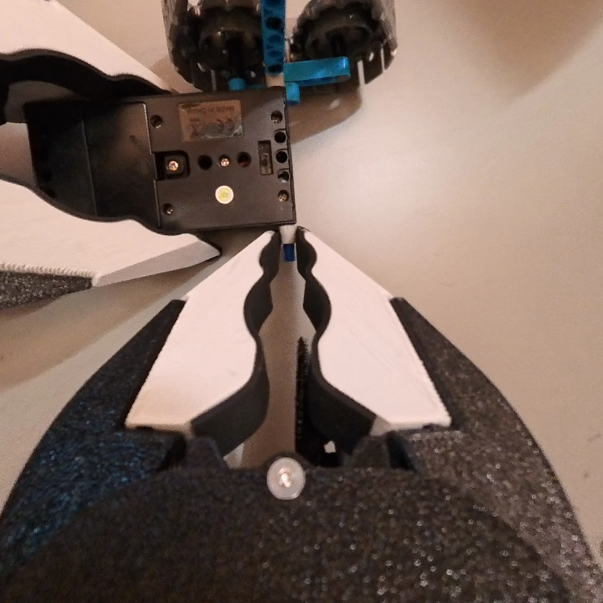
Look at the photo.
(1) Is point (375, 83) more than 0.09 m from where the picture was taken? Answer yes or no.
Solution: yes
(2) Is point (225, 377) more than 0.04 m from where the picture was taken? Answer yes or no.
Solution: yes
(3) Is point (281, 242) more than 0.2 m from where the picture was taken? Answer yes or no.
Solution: no
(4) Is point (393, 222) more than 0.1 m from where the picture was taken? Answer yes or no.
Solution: yes
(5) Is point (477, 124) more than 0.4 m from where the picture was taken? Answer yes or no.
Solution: no
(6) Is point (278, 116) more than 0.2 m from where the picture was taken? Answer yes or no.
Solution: no
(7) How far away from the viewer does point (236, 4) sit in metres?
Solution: 0.102 m
